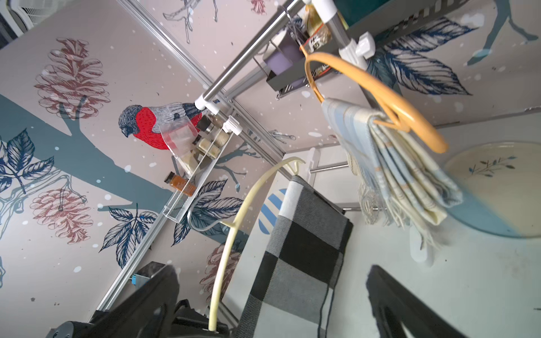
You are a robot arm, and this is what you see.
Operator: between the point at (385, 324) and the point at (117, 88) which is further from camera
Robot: the point at (117, 88)
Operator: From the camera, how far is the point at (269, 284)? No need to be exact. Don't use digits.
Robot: thirty-seven centimetres
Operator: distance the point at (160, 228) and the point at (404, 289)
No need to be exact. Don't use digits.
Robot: eighty centimetres
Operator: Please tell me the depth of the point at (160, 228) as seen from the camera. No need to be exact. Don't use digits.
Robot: seventy centimetres
